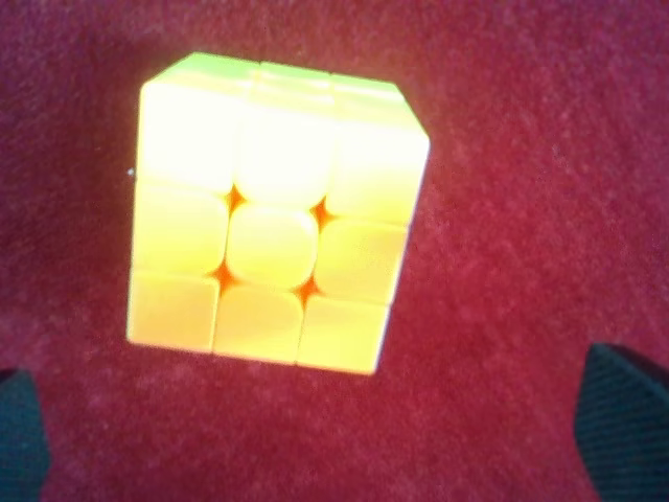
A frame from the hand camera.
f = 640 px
Ignore everything else; how wide is the cube at (x=274, y=209)? In millimetres, please. Number only. 57
